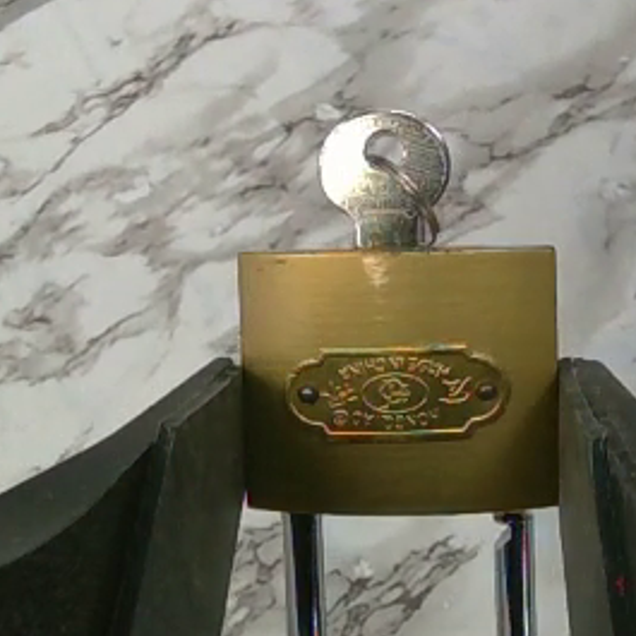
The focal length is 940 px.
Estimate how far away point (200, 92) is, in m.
0.403
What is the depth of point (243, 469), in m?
0.139
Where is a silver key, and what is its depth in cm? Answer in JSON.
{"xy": [387, 198], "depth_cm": 14.6}
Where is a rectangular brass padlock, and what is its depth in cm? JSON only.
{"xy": [399, 361], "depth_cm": 13.6}
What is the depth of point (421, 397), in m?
0.136
